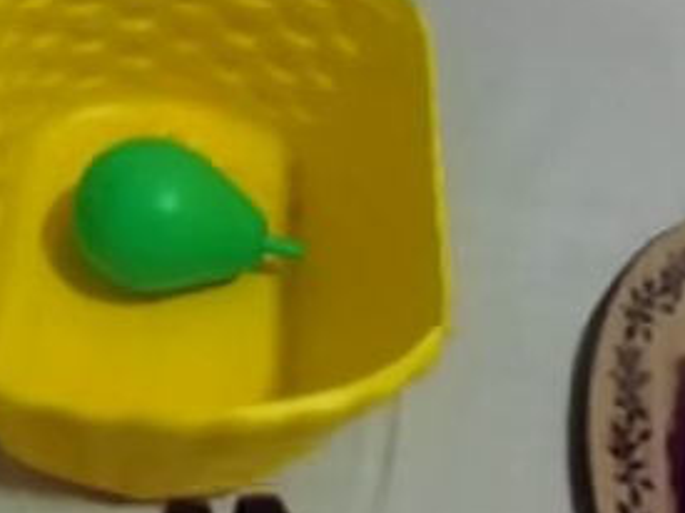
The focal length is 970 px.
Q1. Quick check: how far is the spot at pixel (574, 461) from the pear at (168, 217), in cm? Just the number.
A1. 21.6

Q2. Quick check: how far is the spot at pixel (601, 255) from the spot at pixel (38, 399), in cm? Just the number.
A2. 32.9

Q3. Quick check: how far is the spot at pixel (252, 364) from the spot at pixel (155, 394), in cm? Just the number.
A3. 4.6

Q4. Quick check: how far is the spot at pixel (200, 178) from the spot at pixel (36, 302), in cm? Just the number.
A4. 9.5

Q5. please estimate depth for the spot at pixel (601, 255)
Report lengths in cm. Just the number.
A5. 50.4

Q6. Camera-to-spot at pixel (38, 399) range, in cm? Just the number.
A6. 27.1

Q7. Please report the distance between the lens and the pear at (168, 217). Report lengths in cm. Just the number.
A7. 38.8

